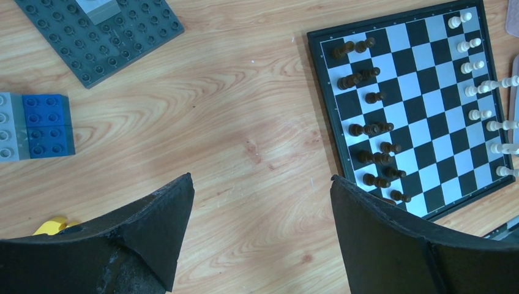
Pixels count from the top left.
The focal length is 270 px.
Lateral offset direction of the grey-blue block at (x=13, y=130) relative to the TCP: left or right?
Left.

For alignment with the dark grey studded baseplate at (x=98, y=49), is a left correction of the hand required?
Yes.

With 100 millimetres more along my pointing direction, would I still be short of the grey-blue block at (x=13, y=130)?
No.

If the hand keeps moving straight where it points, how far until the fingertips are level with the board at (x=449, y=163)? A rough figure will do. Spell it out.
One hundred sixty-two millimetres.

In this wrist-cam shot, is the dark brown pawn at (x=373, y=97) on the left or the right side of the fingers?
Right.

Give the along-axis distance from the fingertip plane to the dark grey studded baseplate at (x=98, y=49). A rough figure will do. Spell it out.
One hundred eighty-one millimetres.

